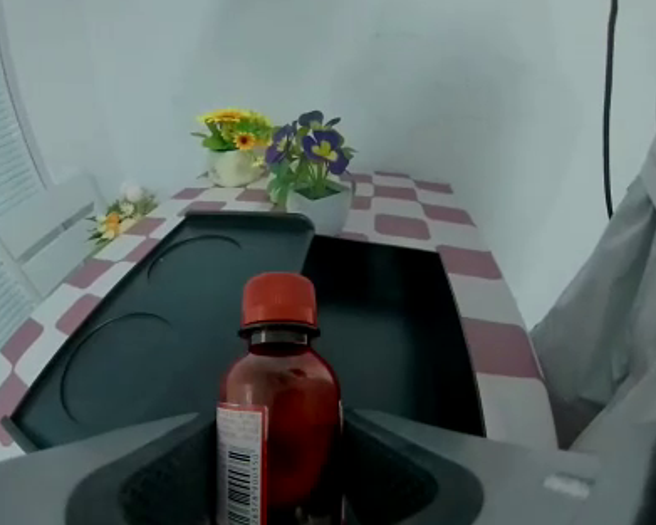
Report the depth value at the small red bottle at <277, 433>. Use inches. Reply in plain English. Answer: The estimated depth of the small red bottle at <277, 433> from the camera is 2.6 inches.
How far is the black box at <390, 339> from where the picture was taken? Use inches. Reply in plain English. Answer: The black box at <390, 339> has a depth from the camera of 9.1 inches.
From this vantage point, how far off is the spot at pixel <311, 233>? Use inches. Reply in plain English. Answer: Seen from the camera, the spot at pixel <311, 233> lies at a depth of 9.6 inches.
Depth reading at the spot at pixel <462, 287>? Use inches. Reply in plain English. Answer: The distance between the lens and the spot at pixel <462, 287> is 11.7 inches.
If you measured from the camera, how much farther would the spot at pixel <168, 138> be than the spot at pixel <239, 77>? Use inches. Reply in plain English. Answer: Compared with the spot at pixel <239, 77>, the spot at pixel <168, 138> is farther from the lens by 3.7 inches.
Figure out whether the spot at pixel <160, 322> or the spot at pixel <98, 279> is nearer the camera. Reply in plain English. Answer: In this photo, of the spot at pixel <98, 279> and the spot at pixel <160, 322>, the one closer to the camera is the spot at pixel <160, 322>.
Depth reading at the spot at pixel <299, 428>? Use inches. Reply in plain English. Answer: In this image, the depth of the spot at pixel <299, 428> is roughly 2.7 inches.
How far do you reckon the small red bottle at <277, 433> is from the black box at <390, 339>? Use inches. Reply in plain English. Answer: The straight-line distance between the small red bottle at <277, 433> and the black box at <390, 339> is 7.2 inches.
